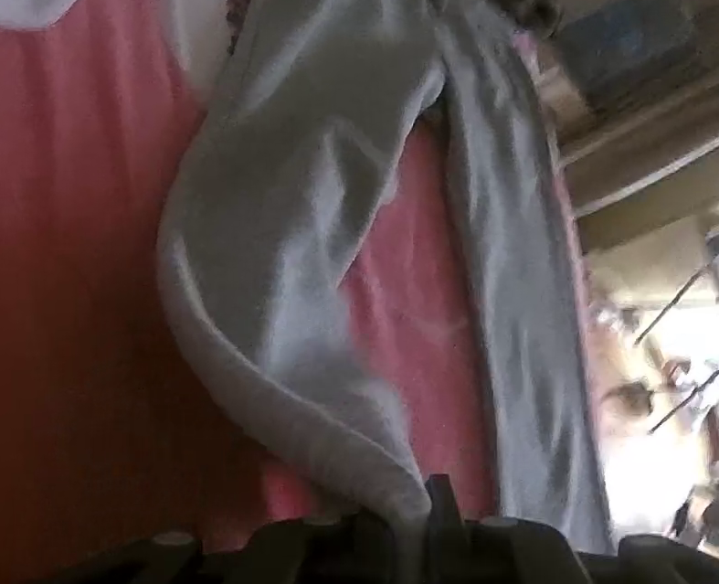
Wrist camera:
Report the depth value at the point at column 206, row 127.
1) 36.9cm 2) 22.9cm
1
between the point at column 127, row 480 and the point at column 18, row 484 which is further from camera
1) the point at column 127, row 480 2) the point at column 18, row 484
1
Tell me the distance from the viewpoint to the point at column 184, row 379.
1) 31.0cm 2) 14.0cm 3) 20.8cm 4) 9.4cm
1
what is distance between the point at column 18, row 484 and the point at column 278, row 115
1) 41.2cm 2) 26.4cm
2
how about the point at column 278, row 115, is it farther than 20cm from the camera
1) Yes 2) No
1
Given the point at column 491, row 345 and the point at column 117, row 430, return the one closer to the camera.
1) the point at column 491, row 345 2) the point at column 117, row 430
2
